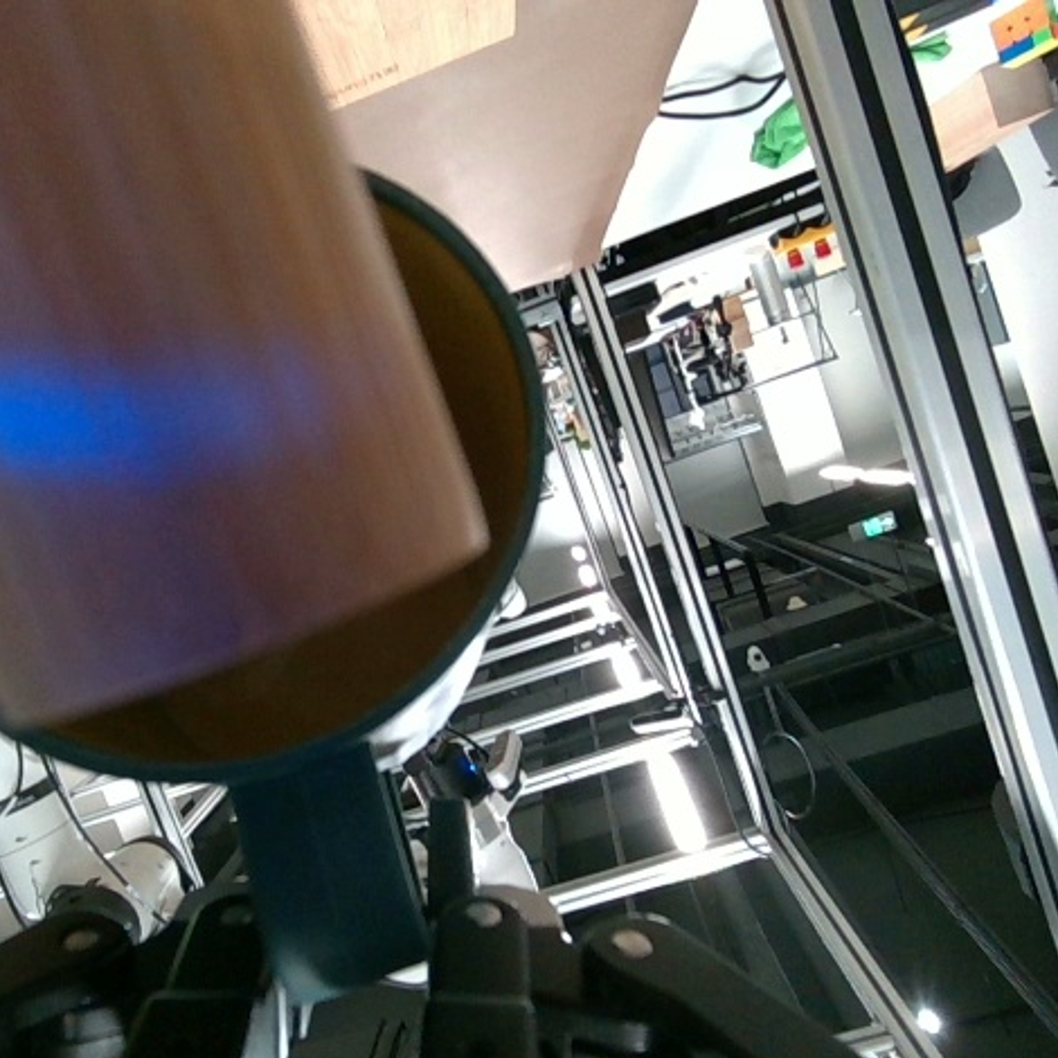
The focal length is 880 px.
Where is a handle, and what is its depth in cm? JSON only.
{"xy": [320, 827], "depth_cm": 10.5}
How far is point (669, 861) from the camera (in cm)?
164.6
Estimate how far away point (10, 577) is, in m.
0.08
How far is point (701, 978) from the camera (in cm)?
10.3
